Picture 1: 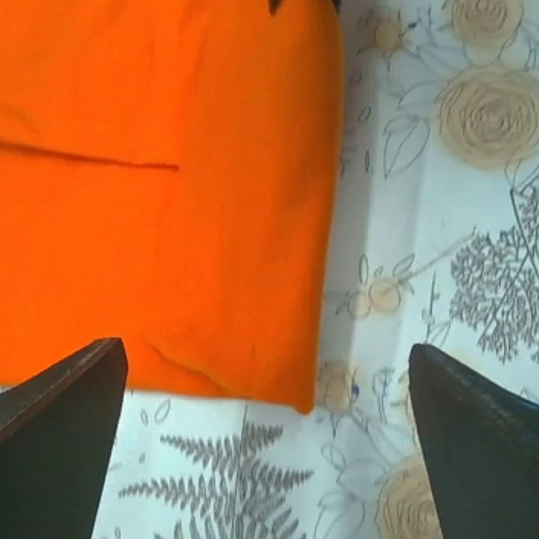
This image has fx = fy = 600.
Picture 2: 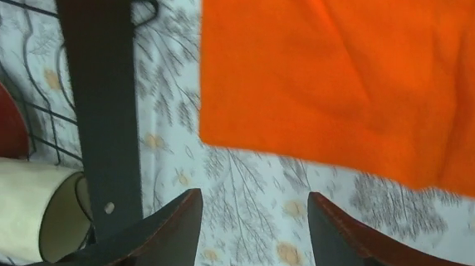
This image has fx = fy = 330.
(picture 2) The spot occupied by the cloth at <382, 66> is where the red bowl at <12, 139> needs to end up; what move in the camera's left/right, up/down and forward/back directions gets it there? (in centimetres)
right: 30.3 centimeters, up: 3.1 centimeters, back: 13.7 centimeters
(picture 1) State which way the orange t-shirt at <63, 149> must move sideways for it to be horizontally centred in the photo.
right
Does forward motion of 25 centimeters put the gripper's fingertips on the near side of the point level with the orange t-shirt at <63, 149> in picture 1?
no
